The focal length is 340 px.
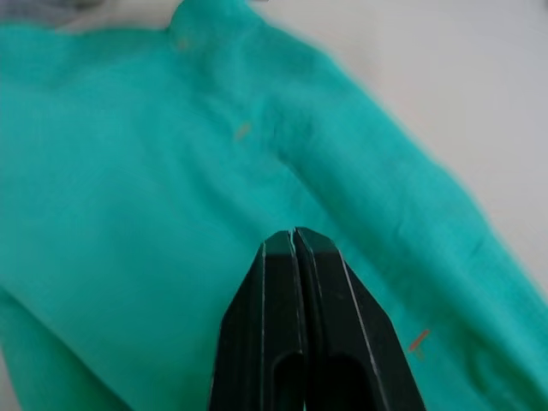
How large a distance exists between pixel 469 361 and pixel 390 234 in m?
0.052

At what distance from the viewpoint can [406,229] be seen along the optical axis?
0.411 ft

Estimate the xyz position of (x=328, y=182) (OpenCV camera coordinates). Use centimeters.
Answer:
(2.2, -0.8, 13.7)

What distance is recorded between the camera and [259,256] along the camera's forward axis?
75 millimetres

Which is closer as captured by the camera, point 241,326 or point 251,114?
point 241,326

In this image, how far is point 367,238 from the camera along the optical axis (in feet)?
0.414

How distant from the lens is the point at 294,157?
5.67 inches

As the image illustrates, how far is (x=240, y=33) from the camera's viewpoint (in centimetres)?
17.6

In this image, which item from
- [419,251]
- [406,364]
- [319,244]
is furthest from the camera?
[419,251]

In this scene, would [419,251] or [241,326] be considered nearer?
[241,326]

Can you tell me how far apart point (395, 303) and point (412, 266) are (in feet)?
0.048

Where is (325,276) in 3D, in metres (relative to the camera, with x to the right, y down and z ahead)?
(0.011, 0.015, 0.069)

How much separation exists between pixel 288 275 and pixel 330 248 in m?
0.013

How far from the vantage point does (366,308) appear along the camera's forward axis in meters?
0.064

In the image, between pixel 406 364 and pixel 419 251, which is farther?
pixel 419 251

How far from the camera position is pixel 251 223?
0.125 m

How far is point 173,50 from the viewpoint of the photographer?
7.10 inches

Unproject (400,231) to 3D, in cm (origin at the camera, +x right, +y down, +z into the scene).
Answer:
(4.7, 1.0, 12.5)

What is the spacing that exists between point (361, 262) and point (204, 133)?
86mm

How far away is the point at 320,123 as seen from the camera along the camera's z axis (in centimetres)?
15.2

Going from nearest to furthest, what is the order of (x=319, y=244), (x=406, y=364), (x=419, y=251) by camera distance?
(x=406, y=364) → (x=319, y=244) → (x=419, y=251)

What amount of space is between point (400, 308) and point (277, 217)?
0.055 m
